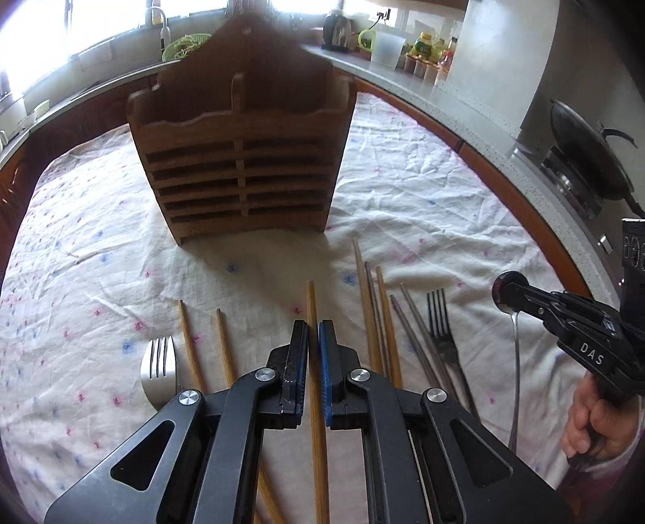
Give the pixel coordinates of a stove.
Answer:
(570, 180)

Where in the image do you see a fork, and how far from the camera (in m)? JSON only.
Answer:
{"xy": [159, 367], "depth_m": 0.137}

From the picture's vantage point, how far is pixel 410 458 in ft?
0.128

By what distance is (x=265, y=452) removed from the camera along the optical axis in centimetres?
12.2

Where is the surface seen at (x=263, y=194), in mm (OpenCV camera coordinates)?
(-36, -54, 187)

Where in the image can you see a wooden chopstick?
[311,300]

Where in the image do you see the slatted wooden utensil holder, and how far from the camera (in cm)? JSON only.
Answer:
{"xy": [242, 161], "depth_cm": 15.6}

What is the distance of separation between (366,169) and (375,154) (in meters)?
0.052

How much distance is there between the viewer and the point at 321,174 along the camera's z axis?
0.594 ft

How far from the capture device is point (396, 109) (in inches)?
18.42

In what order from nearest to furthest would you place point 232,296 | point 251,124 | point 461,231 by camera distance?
point 251,124
point 232,296
point 461,231

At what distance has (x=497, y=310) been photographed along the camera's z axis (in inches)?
7.85

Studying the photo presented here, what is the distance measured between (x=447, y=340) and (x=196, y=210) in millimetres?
232

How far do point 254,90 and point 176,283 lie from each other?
0.546 feet

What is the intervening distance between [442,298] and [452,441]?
0.600 feet

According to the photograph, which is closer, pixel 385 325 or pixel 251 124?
pixel 251 124

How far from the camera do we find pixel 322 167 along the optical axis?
0.572 ft

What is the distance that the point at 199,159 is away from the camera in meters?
0.146

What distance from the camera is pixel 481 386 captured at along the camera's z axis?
0.156m

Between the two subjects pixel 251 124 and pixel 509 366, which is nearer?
pixel 251 124

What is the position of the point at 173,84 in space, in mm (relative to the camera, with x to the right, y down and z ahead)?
(-105, -140, 133)
